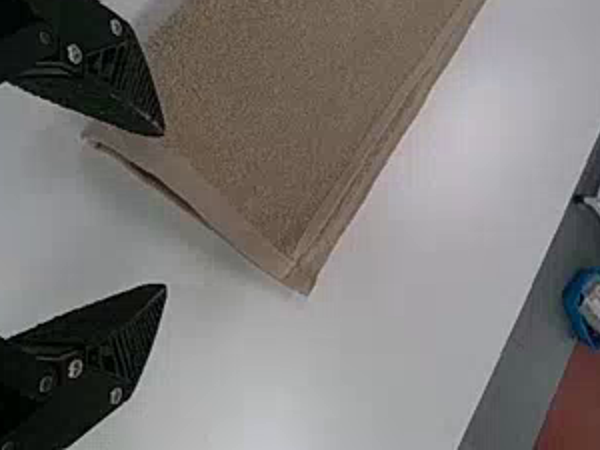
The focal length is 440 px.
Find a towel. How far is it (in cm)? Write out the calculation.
Pixel: (299, 55)
Endpoints: (187, 2), (403, 133)
Size in the image = √((403 − 187)² + (133 − 2)²) = 253 px
Real size ≈ 17.5 cm
Depth = focal length × real size ÷ size in the image = 440 × 17.5 ÷ 253 = 30.4 cm
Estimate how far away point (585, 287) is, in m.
1.793
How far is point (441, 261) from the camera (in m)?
0.366
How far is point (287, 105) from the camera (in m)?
0.288
